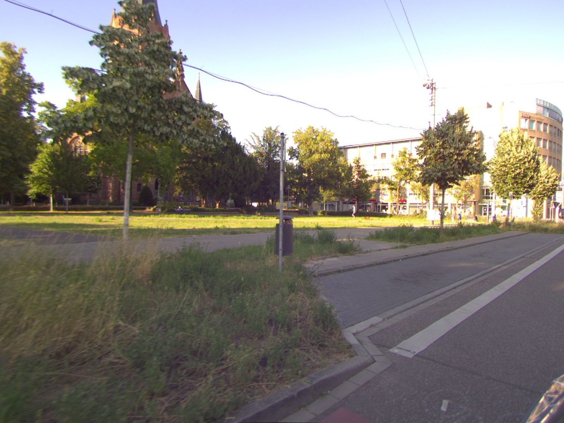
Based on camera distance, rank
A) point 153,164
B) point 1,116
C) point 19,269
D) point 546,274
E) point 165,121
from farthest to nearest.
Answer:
point 153,164 → point 1,116 → point 546,274 → point 165,121 → point 19,269

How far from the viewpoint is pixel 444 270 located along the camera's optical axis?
855 cm

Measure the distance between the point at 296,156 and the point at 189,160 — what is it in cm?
2243

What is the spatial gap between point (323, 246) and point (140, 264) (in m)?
5.82

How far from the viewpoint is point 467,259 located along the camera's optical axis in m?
10.5

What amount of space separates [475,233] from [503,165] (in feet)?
36.3

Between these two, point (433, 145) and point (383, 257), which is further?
point (433, 145)

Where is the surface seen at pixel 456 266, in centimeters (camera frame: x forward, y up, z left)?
(917, -139, -458)

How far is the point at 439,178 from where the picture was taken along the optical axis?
17346mm

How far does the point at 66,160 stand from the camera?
35492 mm

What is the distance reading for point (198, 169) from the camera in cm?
4911

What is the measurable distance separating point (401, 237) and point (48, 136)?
12.5 m

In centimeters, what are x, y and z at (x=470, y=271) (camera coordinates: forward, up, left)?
(863, -142, -464)

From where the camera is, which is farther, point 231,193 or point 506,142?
point 231,193

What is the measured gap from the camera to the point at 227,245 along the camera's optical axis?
36.5ft

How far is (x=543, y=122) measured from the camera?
77.1 metres

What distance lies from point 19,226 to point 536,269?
20.4 m

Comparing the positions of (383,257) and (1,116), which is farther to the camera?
(1,116)

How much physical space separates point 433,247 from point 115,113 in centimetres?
1099

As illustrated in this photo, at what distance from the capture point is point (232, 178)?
4724 cm

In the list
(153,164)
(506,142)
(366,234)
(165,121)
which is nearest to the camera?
(165,121)

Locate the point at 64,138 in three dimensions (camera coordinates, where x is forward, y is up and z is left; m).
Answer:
(6.49, 1.31, 4.03)

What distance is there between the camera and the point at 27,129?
4912cm
